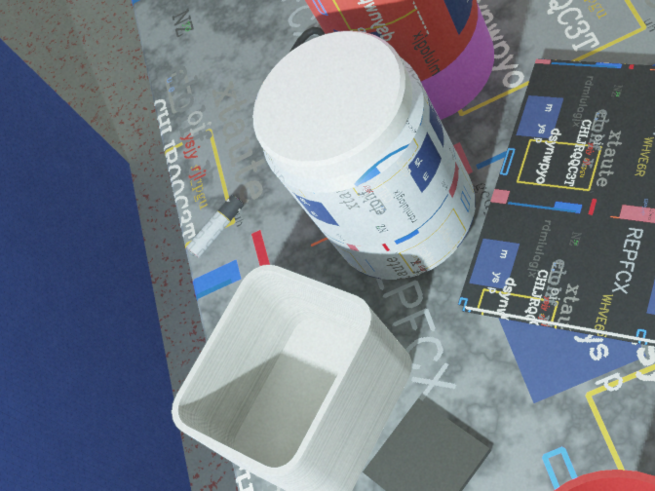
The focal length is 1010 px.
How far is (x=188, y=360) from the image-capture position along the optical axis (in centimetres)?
144.7

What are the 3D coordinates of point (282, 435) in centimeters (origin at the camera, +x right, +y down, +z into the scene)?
(-2.5, 10.4, 55.3)

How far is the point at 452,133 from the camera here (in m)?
0.606

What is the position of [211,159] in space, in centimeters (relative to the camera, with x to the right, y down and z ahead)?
(-7.6, -5.7, 67.1)

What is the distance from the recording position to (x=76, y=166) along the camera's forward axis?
146.3 cm

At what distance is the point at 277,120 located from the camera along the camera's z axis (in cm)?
49.5

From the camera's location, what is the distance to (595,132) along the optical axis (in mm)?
558

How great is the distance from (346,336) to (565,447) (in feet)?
0.452

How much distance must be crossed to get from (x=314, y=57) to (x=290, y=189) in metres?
0.067

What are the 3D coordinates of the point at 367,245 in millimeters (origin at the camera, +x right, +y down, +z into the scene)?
(21, 0, 533)

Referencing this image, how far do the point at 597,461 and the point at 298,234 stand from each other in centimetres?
22.7

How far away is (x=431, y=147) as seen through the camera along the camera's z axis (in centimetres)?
50.2

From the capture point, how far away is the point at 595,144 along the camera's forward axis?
554mm

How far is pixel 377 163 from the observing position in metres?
0.481

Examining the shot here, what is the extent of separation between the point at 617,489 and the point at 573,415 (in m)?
0.120

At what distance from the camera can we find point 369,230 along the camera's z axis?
51.9cm

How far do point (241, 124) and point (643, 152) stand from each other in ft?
0.876
